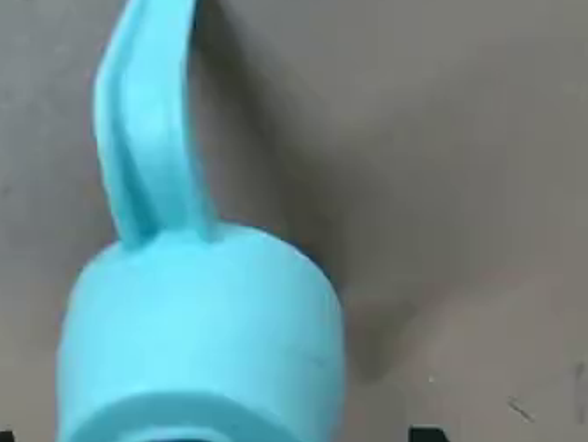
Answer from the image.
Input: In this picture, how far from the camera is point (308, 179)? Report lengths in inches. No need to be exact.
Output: 8 in
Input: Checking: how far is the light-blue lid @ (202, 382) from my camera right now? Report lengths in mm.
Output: 121 mm
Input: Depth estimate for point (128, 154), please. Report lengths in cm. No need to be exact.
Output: 14 cm
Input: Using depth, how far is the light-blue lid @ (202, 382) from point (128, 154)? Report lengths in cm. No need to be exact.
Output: 5 cm
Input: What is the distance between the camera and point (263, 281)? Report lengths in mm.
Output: 144 mm
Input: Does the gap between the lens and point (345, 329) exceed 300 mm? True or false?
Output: false
